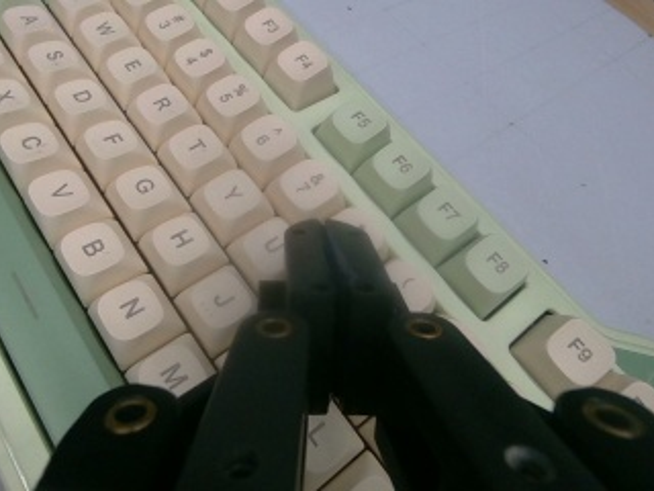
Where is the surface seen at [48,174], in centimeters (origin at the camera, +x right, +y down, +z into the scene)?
(-7.3, -1.9, 10.9)

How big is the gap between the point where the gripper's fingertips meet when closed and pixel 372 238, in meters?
0.018

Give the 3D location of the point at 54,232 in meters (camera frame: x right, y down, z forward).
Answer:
(-0.068, -0.003, 0.105)

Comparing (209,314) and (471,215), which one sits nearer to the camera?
(209,314)

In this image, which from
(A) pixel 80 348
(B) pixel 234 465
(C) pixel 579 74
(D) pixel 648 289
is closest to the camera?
(B) pixel 234 465

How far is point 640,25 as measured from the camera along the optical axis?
29.7 cm

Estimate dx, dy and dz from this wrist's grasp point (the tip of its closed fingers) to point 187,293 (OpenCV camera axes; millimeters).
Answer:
(-32, 5, -8)

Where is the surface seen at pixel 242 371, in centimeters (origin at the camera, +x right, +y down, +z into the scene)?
(-1.2, 1.8, 6.1)

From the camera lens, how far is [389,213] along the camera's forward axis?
0.431 feet

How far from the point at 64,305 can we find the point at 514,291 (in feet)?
0.376

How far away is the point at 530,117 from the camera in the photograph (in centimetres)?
22.1

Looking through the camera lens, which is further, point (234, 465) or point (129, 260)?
point (129, 260)

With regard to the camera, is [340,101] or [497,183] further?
[497,183]

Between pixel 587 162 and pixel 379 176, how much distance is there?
13.6 centimetres

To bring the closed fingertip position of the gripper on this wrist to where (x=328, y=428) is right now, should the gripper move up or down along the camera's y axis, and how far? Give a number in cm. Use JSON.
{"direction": "down", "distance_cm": 3.2}

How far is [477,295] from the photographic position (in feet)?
0.401

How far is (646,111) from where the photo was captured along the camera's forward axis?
9.73 inches

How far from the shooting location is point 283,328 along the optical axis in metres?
0.072

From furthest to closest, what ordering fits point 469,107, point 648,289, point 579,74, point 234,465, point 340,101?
point 579,74 > point 469,107 > point 648,289 > point 340,101 > point 234,465

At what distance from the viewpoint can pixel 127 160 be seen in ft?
0.386

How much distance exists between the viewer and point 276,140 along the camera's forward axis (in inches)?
5.05

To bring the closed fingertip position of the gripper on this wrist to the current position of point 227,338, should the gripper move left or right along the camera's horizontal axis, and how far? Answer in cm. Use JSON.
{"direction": "left", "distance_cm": 2.2}

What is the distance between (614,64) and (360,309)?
26.6 cm

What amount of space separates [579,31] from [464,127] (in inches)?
5.07

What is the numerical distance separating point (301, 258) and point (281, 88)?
0.256 ft

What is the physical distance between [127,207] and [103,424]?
7.1 centimetres

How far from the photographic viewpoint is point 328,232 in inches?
3.79
